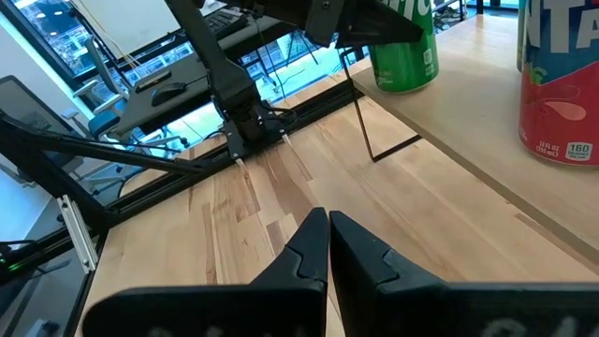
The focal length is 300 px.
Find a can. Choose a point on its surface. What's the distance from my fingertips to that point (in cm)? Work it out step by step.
Where the fingertips would meet: pixel (334, 220), depth ≈ 10.9 cm
Can: pixel (404, 61), depth ≈ 29.7 cm
Ahead = object depth - fingertip depth = 29.7 - 10.9 = 18.8 cm
Right of the fingertips ≈ 8.7 cm
Down from the fingertips ≈ -12.4 cm
Total distance = sqrt(ahead^2 + right^2 + down^2) = sqrt(18.8^2 + 8.7^2 + (-12.4)^2) = 24.1 cm
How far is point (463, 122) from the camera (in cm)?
25.4
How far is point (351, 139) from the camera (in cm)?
55.9
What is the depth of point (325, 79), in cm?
79.9
